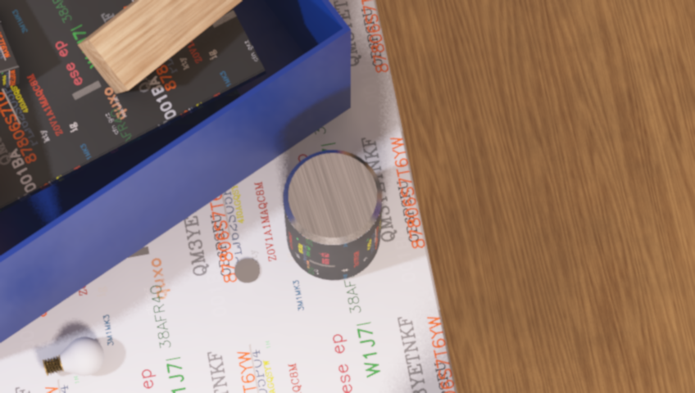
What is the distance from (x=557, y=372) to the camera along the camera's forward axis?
8.137 ft

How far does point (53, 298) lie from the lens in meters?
1.696

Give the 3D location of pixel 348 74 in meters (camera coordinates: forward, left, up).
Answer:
(1.690, -0.001, 0.094)

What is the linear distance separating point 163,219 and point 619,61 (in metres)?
1.019

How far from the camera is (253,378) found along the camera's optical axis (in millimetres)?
1699

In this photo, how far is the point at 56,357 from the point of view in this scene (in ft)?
5.531

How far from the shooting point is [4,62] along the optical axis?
63.90 inches

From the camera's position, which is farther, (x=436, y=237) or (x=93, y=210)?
(x=436, y=237)

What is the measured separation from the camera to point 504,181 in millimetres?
2548

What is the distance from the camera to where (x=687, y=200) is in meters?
2.541

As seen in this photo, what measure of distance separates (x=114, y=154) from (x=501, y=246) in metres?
0.860

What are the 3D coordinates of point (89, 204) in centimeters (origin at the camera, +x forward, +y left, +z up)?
(156.5, 18.4, -0.6)

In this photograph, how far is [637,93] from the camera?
258.0 centimetres

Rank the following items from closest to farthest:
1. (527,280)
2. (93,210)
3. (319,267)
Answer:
(93,210) → (319,267) → (527,280)

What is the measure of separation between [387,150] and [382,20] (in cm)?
87.1

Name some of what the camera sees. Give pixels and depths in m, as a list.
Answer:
- bulb [77, 358]: 1.674 m

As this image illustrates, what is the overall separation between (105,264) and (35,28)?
0.628ft

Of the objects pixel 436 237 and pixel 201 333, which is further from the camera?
pixel 436 237
